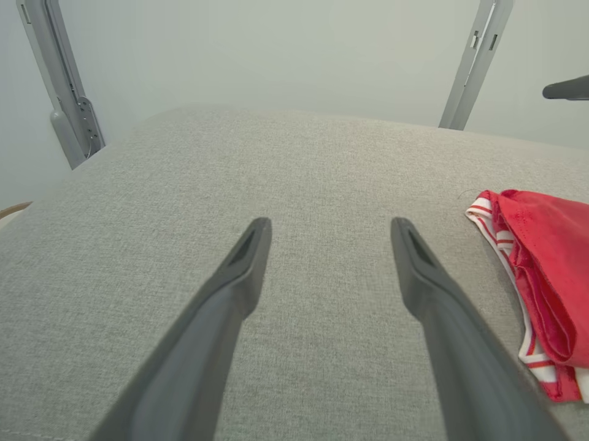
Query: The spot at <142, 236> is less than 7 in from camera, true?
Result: No.
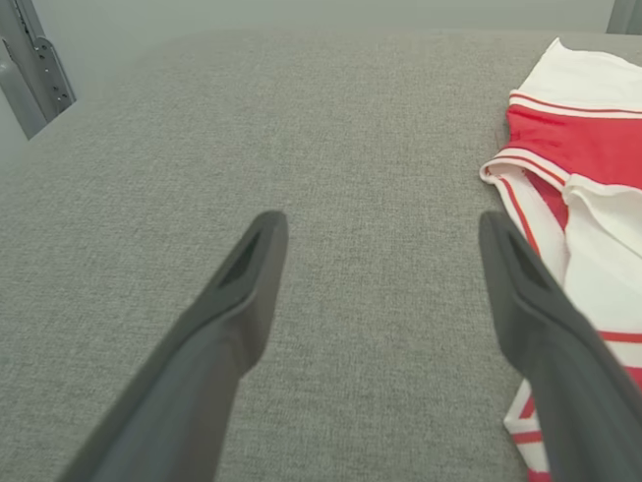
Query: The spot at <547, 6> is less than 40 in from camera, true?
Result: Yes.
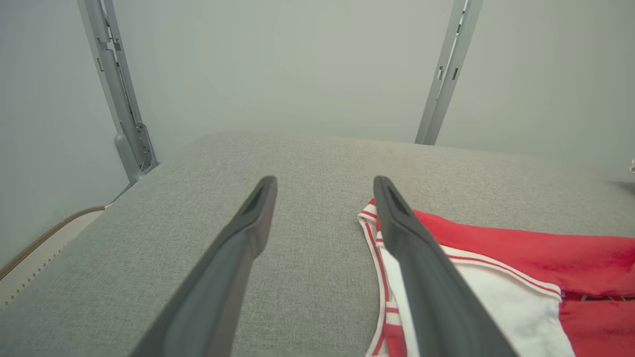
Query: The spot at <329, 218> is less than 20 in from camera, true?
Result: Yes.
